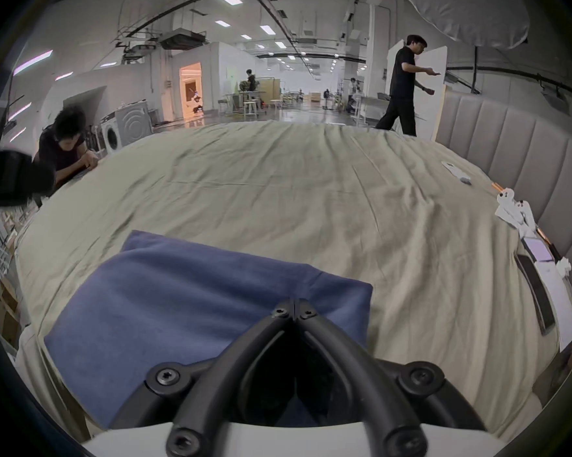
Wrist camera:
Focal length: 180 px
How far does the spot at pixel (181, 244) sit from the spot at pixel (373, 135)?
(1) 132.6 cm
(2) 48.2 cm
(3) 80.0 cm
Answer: 3
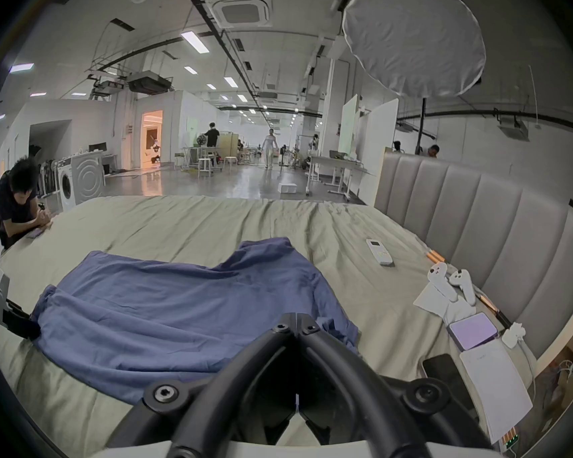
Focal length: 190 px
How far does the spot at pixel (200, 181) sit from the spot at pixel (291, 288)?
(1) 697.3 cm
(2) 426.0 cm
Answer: 2
